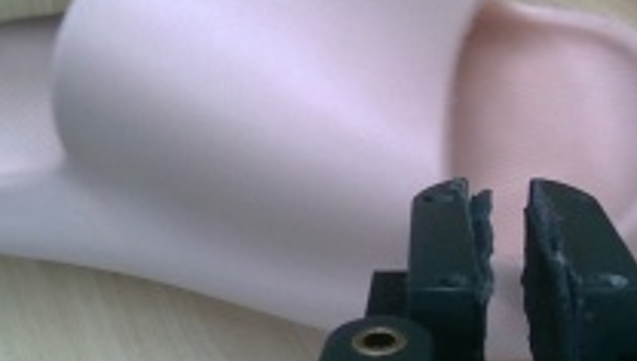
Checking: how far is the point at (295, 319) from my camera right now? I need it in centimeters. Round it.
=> about 18 centimeters
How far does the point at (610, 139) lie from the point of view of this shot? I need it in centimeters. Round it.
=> about 15 centimeters
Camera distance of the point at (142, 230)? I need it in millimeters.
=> about 185 millimeters
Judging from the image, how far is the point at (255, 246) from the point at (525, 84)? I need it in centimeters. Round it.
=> about 8 centimeters
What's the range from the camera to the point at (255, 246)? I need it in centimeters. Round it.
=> about 17 centimeters
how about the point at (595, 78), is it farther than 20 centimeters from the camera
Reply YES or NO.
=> NO
